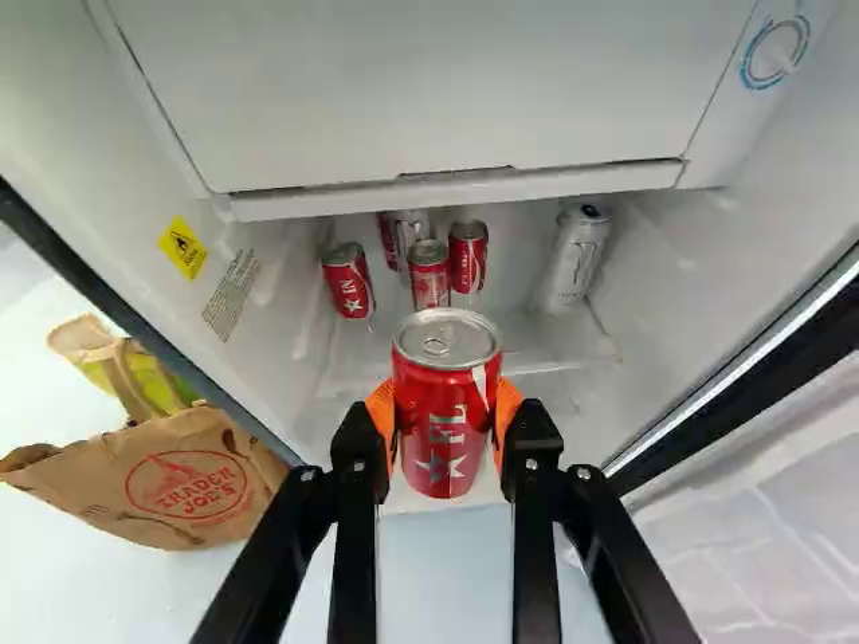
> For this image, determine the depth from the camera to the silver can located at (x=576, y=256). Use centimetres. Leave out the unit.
41.1
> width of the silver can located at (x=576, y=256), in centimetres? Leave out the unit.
6.3
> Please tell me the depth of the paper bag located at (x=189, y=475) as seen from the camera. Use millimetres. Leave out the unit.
539
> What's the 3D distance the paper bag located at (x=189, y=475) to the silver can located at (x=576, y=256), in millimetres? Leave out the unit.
703
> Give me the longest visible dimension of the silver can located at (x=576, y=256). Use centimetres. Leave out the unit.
15.7
